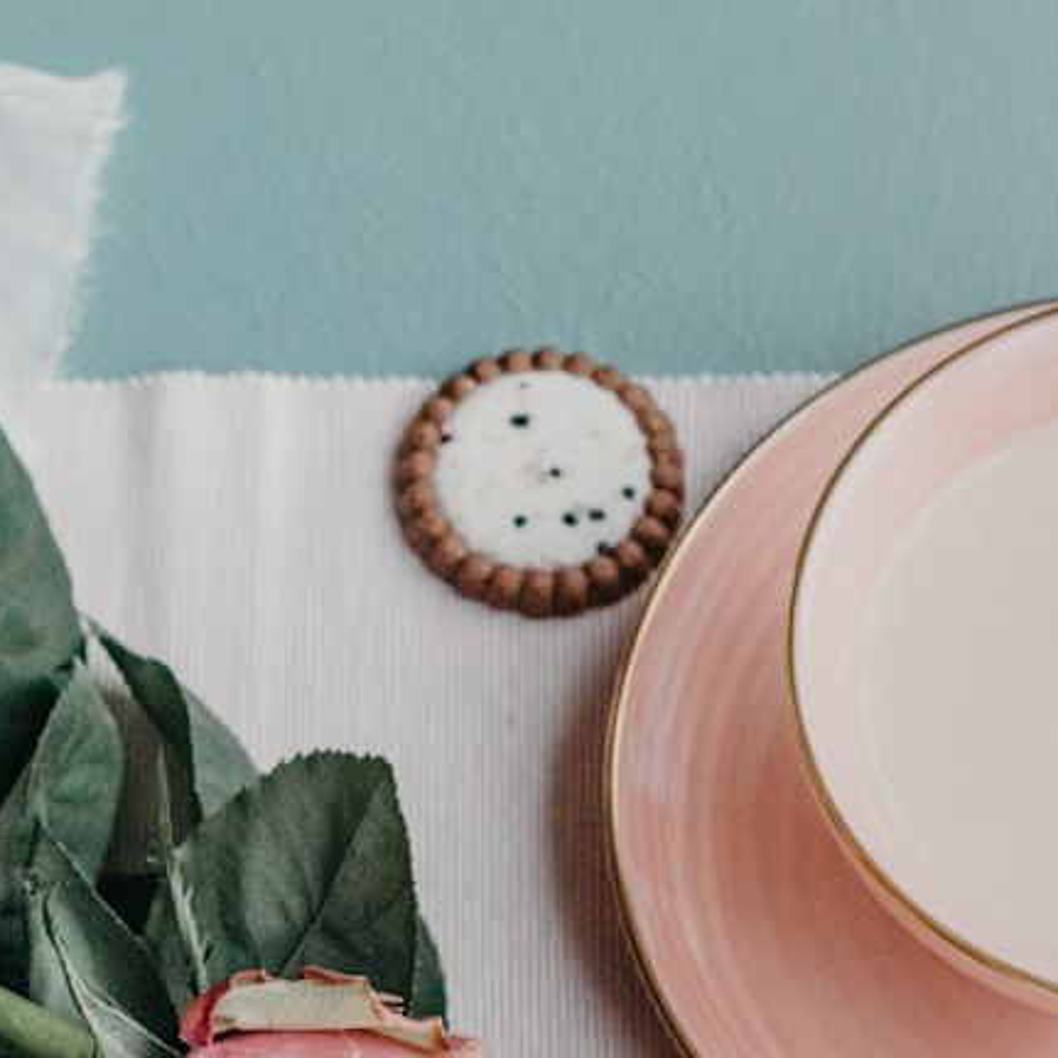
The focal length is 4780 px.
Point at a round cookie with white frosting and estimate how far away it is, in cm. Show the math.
Position in the image: (538, 482)
Edge pixels: (398, 474), (681, 492)
Size in the image = sqrt((681 - 398)^2 + (492 - 474)^2) = 284 px
Physical size ≈ 4.8 cm
Distance = focal length * physical size / size in the image = 4780 * 4.8 / 284 = 80.8 cm
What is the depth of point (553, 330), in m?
0.828
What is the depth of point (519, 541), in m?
0.806
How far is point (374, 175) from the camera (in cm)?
83.9
